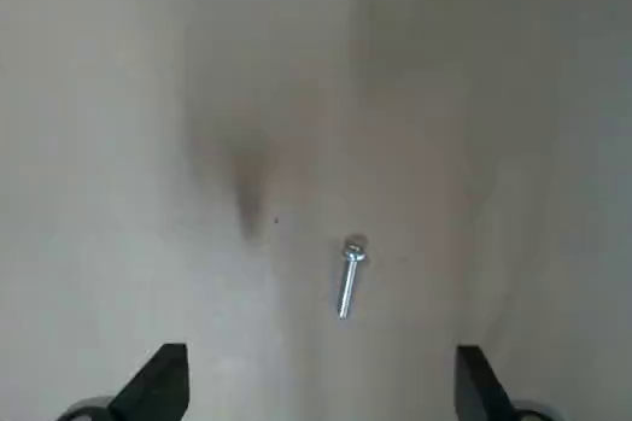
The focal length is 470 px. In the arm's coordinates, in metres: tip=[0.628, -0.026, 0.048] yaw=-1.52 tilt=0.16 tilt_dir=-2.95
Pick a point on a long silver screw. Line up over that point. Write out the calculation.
Long silver screw: pixel (353, 251)
Going straight down, the gripper lands at: (329, 288)
Gap right in the picture ≈ 0.010 m
Gap up in the picture ≈ 0.018 m
Picture right, in the arm's axes = (cos(yaw), sin(yaw)) = (cos(-1.52), sin(-1.52)) = (0.051, -0.999)
Picture up, in the arm's axes = (-sin(yaw), cos(yaw)) = (0.999, 0.051)
Move = gap right * picture right + gap up * picture up = 0.010 * (0.051, -0.999) + 0.018 * (0.999, 0.051) = (0.018, -0.009) m
Goal = tip + move = (0.628, -0.026) + (0.018, -0.009) = (0.646, -0.035) m
Length of the move = sqrt(0.018^2 + (-0.009)^2) = 0.02012 m
Lined up to begin with (within 0.02 m)? 0.02012 >= 0.02, so no
